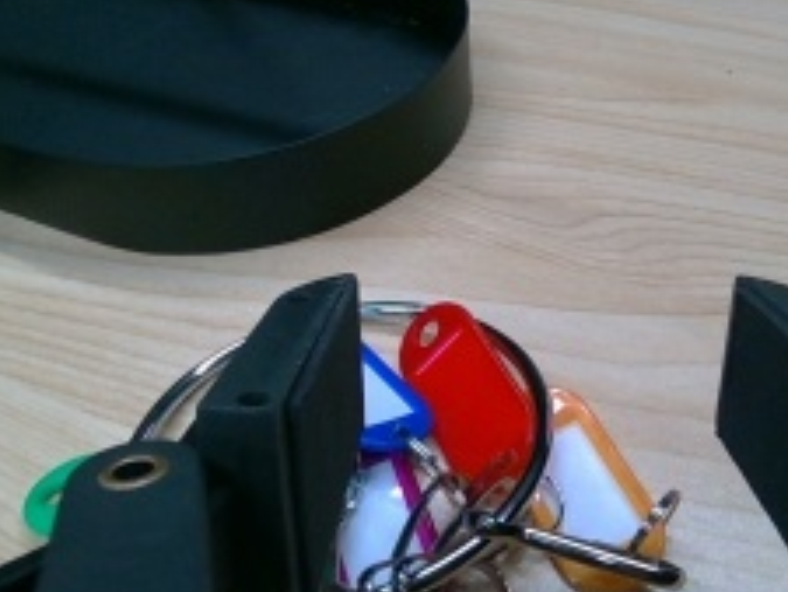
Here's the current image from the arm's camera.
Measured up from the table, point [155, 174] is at 3 centimetres.
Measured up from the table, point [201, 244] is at 0 centimetres.
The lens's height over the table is 14 centimetres.
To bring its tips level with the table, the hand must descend 5 centimetres.
